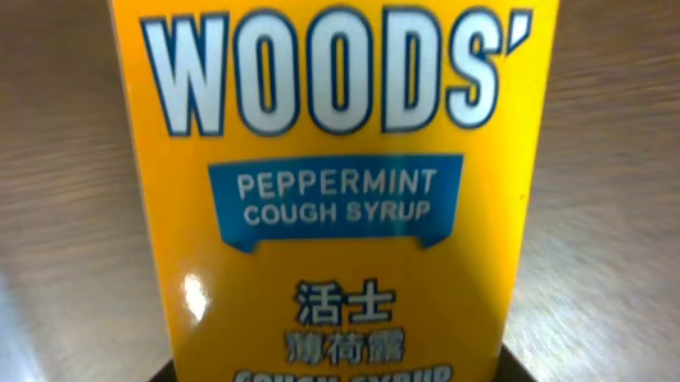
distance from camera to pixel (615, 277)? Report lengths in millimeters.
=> About 161 mm.
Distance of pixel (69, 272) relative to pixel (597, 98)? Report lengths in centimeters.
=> About 20.9 cm.
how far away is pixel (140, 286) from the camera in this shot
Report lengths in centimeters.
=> About 16.6 cm.
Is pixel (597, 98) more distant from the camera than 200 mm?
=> No.
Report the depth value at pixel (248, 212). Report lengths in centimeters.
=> About 5.7 cm.
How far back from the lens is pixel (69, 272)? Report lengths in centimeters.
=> About 16.5 cm.
